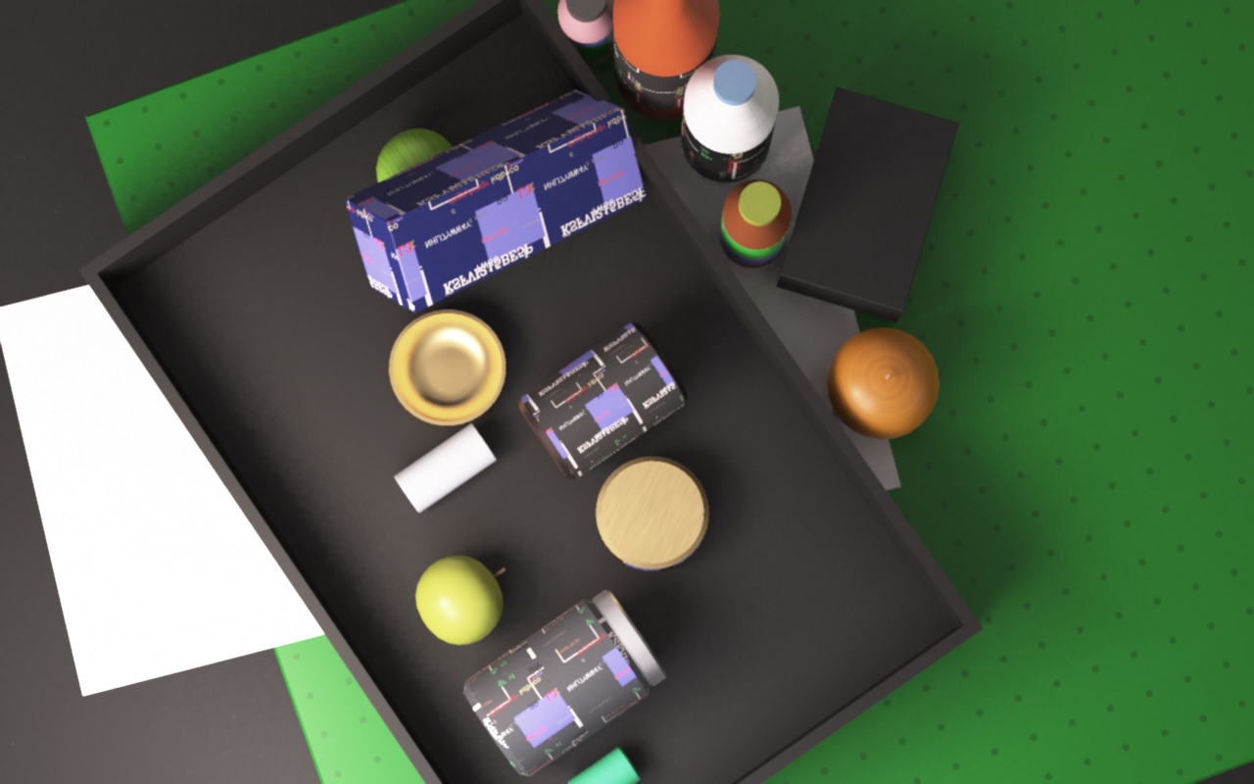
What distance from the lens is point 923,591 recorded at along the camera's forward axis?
2.144 meters

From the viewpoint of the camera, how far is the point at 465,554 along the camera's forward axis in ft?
7.048

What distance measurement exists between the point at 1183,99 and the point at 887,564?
0.432 metres

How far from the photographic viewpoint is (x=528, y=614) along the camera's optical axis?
7.030 ft

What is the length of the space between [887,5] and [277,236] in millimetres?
507

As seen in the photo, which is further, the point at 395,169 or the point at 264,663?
the point at 264,663

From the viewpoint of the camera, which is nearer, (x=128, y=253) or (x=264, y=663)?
(x=128, y=253)

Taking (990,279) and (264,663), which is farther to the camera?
(264,663)

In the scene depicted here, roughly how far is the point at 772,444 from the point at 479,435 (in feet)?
0.737

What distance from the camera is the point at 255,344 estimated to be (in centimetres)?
216.8

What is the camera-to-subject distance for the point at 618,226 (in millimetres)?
2177

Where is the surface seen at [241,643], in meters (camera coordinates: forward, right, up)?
(2.144, -0.293, -0.191)

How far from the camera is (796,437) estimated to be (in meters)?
2.158

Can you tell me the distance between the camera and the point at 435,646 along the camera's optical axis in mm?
2140

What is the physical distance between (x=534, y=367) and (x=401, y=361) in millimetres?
102

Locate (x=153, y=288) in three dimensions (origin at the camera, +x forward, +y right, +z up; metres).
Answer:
(2.173, -0.365, 0.080)

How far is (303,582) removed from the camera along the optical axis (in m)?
2.074
